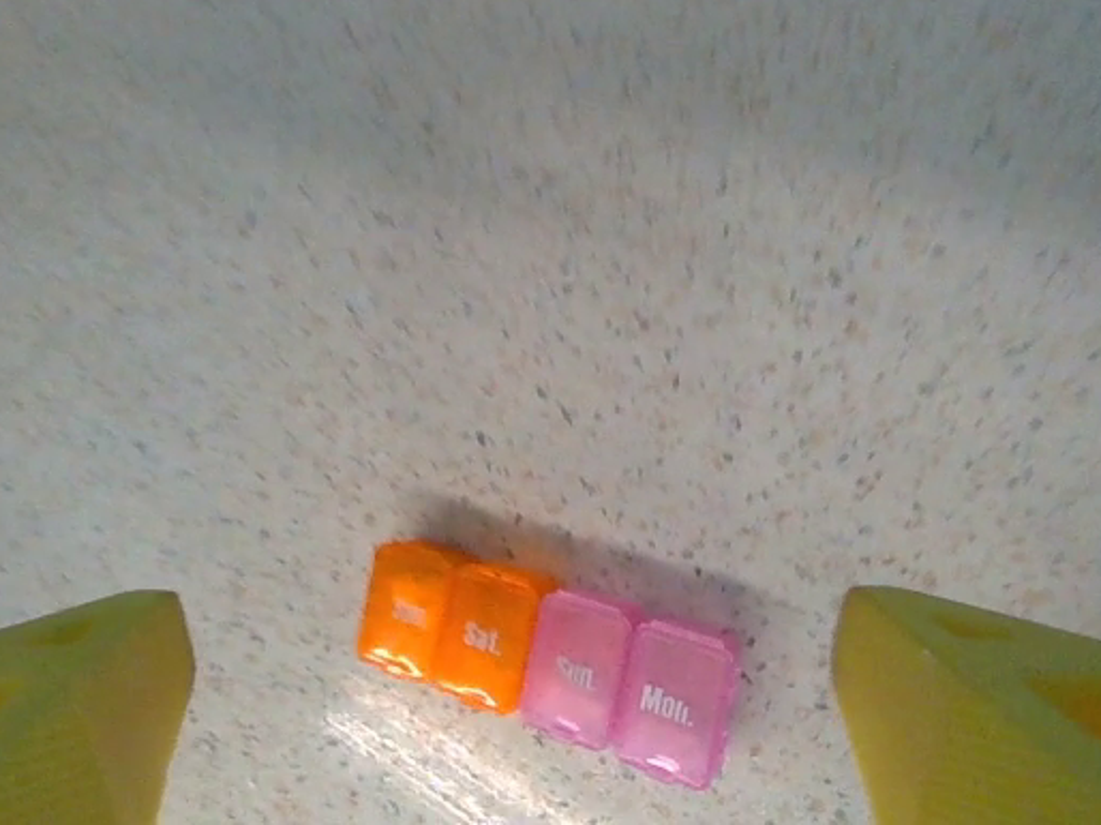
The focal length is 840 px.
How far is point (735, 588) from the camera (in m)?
0.247
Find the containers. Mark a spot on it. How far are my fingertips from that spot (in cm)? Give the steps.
Where the fingertips would meet: pixel (510, 630), depth ≈ 9.3 cm
Containers: pixel (549, 656), depth ≈ 24.2 cm
Ahead = object depth − fingertip depth = 24.2 − 9.3 = 14.9 cm
Right of the fingertips ≈ 1.4 cm
Down from the fingertips ≈ 6.3 cm
Total distance = √(ahead² + right² + down²) = √(14.9² + 1.4² + 6.3²) = 16.2 cm
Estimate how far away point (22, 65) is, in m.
0.418
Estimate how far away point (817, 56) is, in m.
0.260
